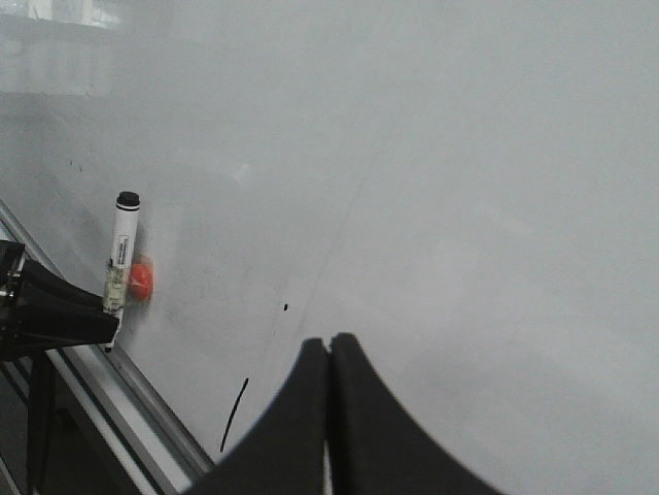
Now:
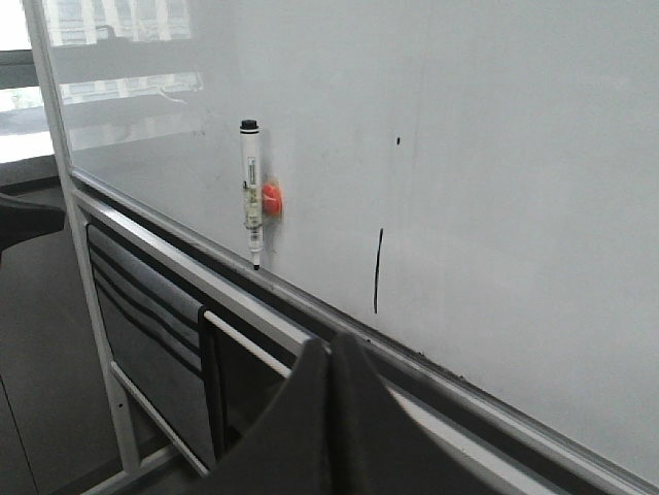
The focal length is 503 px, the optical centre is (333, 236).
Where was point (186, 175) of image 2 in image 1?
[52, 199]
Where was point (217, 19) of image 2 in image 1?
[123, 62]
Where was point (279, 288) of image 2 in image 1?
[128, 371]
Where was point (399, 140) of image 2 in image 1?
[286, 307]
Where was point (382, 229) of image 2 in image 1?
[248, 379]
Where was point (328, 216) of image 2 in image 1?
[197, 333]
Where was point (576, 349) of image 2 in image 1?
out of view
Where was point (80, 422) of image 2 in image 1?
out of view
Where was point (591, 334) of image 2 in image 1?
out of view
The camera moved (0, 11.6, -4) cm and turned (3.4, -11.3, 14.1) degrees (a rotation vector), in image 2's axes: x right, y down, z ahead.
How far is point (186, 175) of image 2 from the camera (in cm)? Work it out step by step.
Match in image 1: (52, 199)
Lens distortion: small
Without the rotation = (52, 199) rotated by (-3.4, 11.3, -14.1) degrees = (173, 283)
Shift in y = 283 - 175 = 108 px
Pixels from centre = 283 - 236 = 47 px
Depth = (focal length * move down - pixels from centre * move ahead) / shift = (503 * 11.6 - 47 * (-4)) / 108 = (5834.8 - (-188)) / 108 = 6022.8 / 108 = 55.8 cm
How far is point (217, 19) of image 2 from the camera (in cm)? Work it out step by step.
Match in image 1: (123, 62)
Lens distortion: small
Without the rotation = (123, 62) rotated by (-3.4, 11.3, -14.1) degrees = (204, 145)
Shift in y = 145 - 19 = 126 px
Pixels from centre = 145 - 236 = -91 px
Depth = (focal length * move down - pixels from centre * move ahead) / shift = (503 * 11.6 - (-91) * (-4)) / 126 = (5834.8 - 364) / 126 = 5470.8 / 126 = 43.4 cm
